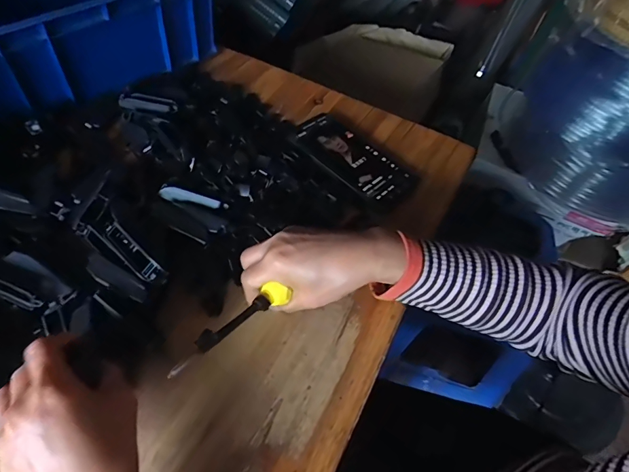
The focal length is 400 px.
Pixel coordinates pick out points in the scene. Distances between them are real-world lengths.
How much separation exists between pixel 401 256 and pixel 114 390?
228mm

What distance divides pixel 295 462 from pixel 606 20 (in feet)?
2.684

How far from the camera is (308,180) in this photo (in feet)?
1.502

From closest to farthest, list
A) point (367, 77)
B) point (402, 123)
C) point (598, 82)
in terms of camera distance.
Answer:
point (402, 123) < point (598, 82) < point (367, 77)

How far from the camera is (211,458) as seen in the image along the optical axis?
11.78 inches

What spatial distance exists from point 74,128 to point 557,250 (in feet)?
3.465

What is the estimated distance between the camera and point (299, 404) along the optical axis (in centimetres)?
33.0

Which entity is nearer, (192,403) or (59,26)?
(192,403)

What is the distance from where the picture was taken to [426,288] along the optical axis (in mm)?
332

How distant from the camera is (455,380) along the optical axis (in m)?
0.928

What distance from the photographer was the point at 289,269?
31.5 cm

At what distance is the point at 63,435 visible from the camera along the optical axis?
224 mm

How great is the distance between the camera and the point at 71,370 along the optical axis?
252 millimetres

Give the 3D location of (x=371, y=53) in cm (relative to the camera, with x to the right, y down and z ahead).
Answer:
(15.0, -48.1, 103.7)

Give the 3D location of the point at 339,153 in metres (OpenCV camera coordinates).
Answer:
(0.032, -0.104, 0.497)

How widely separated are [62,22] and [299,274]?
398 millimetres

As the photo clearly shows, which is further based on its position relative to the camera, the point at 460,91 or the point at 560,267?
the point at 460,91

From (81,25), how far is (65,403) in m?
0.422

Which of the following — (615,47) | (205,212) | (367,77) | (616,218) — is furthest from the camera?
(367,77)

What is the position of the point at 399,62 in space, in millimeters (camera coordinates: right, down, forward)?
(214, -441, 1006)

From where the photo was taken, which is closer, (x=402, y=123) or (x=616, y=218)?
(x=402, y=123)

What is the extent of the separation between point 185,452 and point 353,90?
1.041 metres

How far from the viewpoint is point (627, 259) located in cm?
96.5
